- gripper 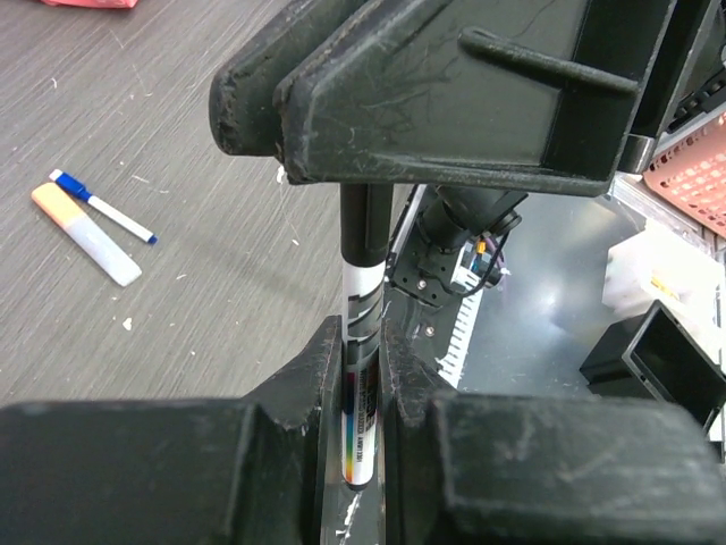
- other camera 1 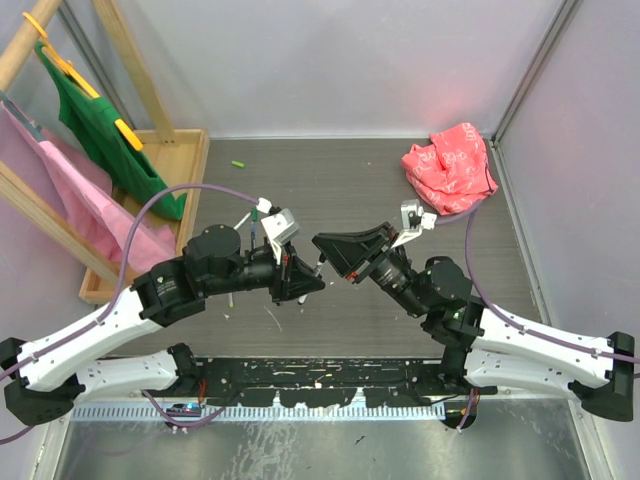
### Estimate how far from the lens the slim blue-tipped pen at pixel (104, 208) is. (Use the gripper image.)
16.7 inches

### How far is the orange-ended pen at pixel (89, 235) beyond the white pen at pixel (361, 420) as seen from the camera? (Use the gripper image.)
10.7 inches

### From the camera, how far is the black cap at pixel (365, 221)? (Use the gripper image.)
3.9 inches

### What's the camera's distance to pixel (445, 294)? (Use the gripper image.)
20.9 inches

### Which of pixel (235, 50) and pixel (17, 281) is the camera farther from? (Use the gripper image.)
pixel (235, 50)

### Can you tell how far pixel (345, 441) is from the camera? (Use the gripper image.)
5.3 inches

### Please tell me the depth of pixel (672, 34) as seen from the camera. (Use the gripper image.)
4.1 inches

